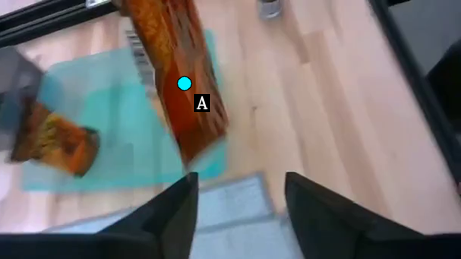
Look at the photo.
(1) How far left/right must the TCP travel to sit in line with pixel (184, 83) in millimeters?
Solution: That's 23 millimeters to the left.
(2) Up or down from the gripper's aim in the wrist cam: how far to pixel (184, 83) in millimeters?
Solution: Roughly 44 millimeters up.
